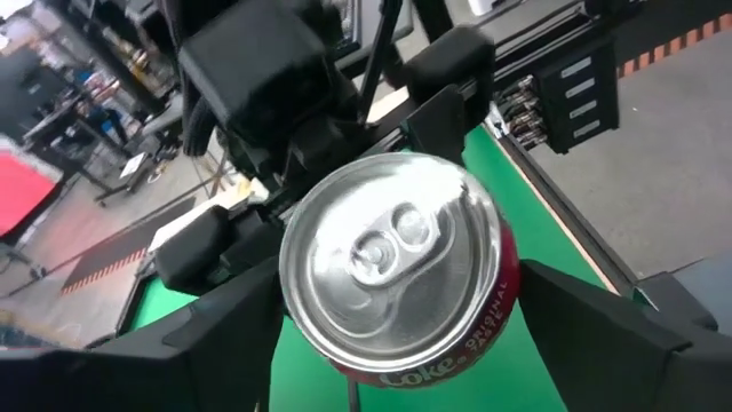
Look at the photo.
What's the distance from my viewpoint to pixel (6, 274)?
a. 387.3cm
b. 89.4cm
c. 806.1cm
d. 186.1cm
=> a. 387.3cm
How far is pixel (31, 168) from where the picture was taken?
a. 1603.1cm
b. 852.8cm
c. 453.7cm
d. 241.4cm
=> c. 453.7cm
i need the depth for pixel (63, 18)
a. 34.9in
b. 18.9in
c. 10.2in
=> a. 34.9in
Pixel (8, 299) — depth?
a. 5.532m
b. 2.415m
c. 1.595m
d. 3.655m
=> d. 3.655m
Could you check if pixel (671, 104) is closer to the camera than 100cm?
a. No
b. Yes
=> a. No
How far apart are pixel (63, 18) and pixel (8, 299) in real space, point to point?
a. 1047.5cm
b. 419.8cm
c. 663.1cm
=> b. 419.8cm
